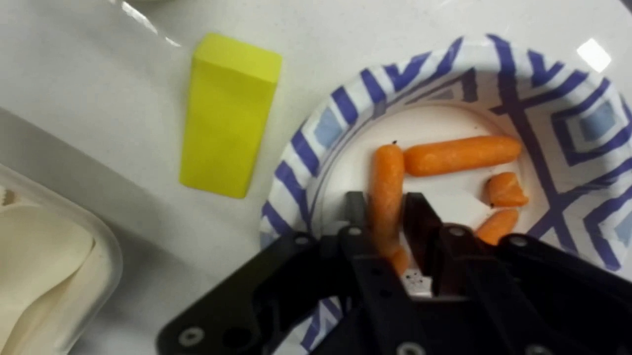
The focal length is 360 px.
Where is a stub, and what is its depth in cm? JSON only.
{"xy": [507, 190], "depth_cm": 16.6}
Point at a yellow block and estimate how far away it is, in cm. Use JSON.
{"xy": [229, 118], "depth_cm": 13.9}
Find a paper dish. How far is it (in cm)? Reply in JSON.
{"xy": [577, 114], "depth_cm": 13.4}
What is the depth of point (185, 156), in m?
0.148
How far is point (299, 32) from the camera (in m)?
0.148
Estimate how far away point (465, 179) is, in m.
0.170
